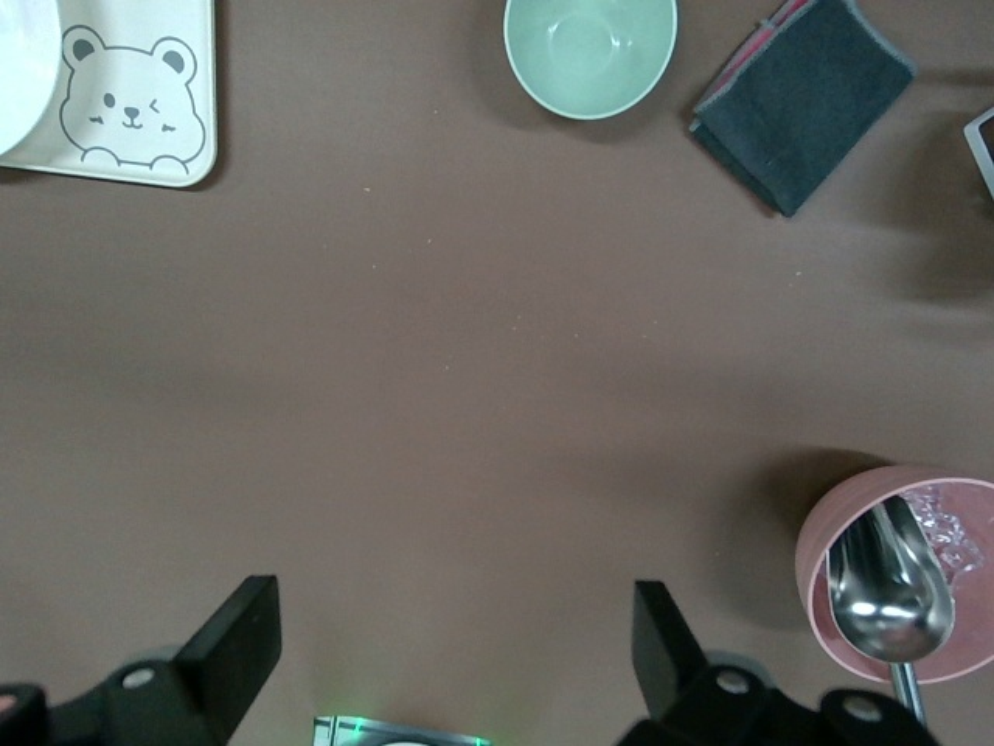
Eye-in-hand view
To be level with the green bowl near [587, 58], the gripper must still advance 32.6cm.
To face the green bowl near [587, 58] head-on, the hand should translate 8.0cm to the right and 26.7cm up.
